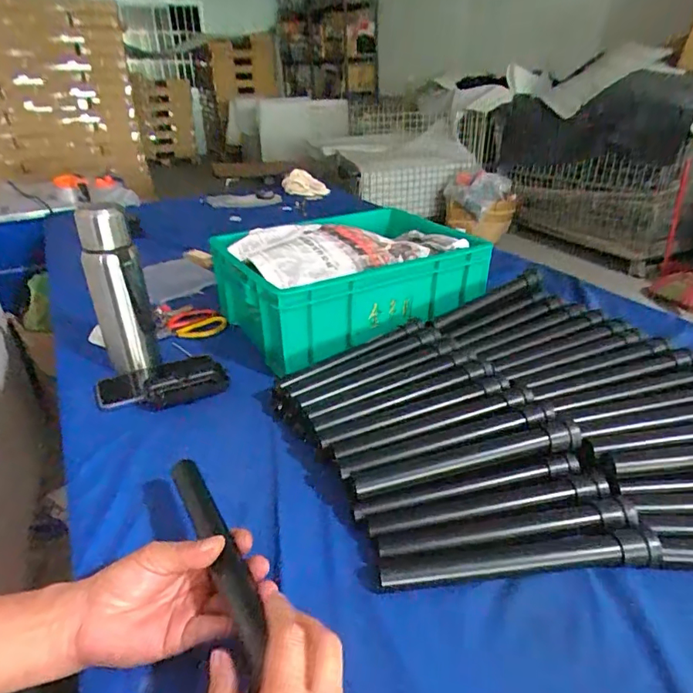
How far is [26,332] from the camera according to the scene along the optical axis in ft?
4.059

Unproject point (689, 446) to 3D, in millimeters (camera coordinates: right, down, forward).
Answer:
(363, 106, 522)

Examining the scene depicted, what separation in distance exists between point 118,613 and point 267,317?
1.310ft

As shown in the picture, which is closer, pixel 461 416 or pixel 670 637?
pixel 670 637

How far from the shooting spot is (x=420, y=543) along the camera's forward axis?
449 mm

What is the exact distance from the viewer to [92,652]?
354mm

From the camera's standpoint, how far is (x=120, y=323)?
68.8 centimetres

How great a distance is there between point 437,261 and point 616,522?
1.404 ft

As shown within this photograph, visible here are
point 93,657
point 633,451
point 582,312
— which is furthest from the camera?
point 582,312

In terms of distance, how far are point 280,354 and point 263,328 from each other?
46mm

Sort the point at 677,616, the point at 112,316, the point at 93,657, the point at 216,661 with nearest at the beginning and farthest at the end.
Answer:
the point at 216,661 < the point at 93,657 < the point at 677,616 < the point at 112,316

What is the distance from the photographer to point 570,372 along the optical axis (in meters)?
0.651

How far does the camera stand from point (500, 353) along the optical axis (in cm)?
70.0

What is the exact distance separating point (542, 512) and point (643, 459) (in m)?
0.134

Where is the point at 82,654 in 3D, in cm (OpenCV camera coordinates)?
(-19.0, 22.1, 35.5)

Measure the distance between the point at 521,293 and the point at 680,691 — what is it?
0.569 meters

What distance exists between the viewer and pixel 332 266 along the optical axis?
0.730 meters

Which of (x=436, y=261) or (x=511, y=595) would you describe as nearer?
(x=511, y=595)

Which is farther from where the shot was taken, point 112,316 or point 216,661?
point 112,316

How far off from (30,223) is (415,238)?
3.323ft

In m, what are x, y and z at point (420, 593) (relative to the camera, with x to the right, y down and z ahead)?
(0.063, 0.210, 0.419)

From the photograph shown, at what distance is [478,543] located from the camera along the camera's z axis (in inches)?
17.62

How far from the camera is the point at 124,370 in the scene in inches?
28.33
